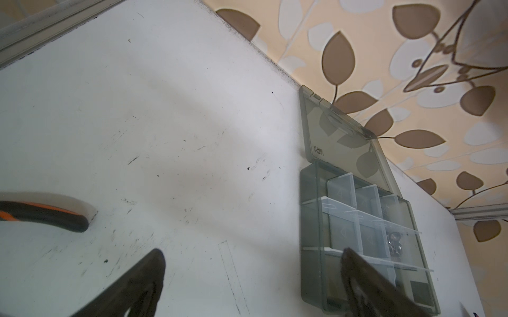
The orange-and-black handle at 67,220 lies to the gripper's left.
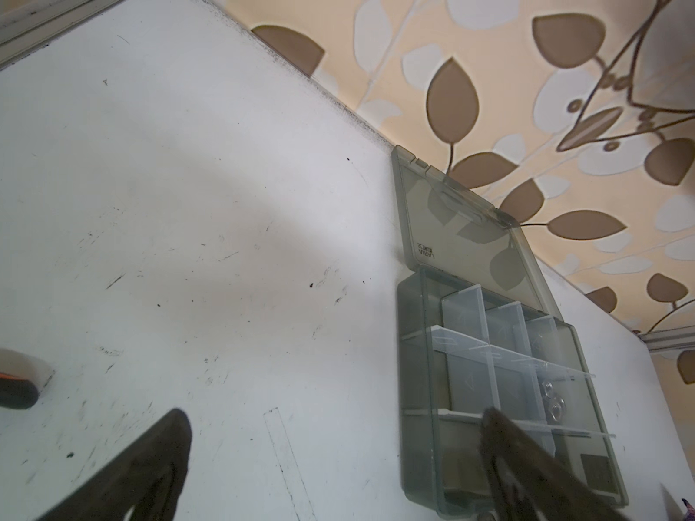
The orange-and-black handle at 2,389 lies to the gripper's left.
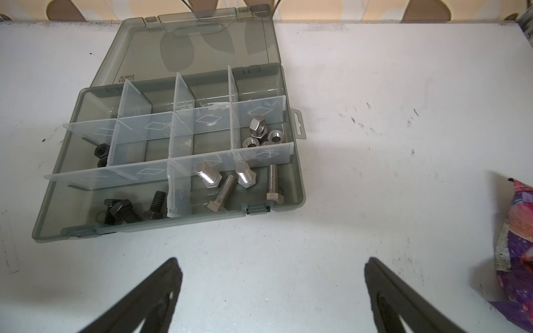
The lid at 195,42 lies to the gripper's left.
